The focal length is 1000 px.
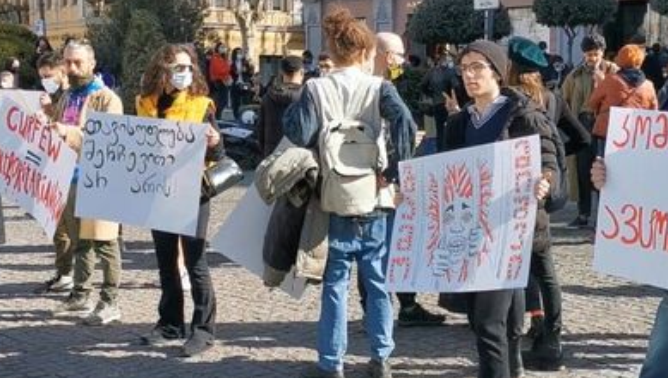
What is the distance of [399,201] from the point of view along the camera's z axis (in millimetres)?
5106

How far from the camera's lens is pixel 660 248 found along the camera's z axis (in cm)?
415

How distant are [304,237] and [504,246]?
4.23 ft

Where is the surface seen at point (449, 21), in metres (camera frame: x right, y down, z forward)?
(3.10, -4.51, 27.13)

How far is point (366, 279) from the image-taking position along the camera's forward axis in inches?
218

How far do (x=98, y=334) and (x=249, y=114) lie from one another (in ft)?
40.0

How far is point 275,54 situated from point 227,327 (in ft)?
151

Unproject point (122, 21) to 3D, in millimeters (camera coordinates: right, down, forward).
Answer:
(-5097, -4037, 24433)

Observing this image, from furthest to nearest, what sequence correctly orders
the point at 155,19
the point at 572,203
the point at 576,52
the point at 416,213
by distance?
the point at 576,52, the point at 155,19, the point at 572,203, the point at 416,213

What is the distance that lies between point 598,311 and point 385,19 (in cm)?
3017

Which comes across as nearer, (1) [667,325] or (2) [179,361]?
(1) [667,325]

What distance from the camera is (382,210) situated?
5.45 m

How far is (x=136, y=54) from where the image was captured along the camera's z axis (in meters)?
23.2

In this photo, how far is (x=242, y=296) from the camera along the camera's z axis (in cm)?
801

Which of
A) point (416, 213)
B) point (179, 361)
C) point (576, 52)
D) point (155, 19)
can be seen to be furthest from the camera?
point (576, 52)

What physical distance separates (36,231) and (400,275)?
300 inches

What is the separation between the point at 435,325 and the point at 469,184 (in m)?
2.40

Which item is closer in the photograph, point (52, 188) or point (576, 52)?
point (52, 188)

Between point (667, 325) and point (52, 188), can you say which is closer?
point (667, 325)

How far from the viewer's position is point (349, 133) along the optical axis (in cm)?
531

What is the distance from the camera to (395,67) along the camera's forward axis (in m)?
7.14

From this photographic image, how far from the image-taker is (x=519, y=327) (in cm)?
520

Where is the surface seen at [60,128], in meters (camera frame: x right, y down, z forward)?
(-1.92, -0.43, 7.08)
